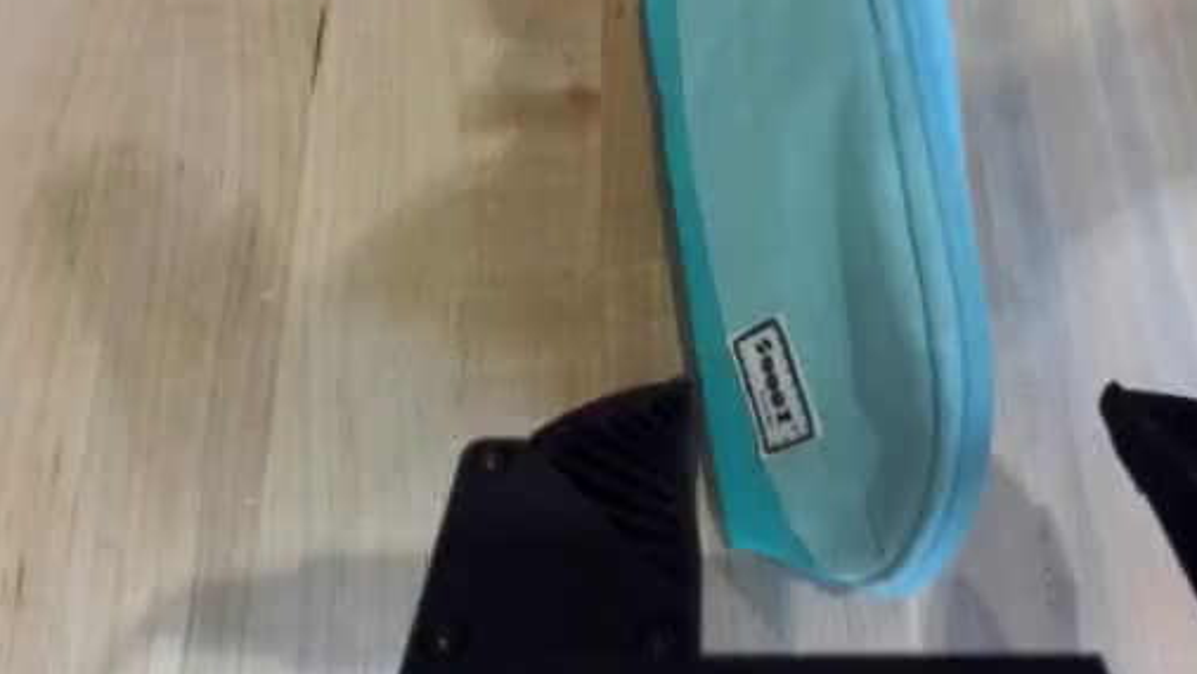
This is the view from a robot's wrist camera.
Question: What's the overall length of the small white tag?
[A] 3.3 cm [B] 9.9 cm [C] 5.7 cm
Answer: A

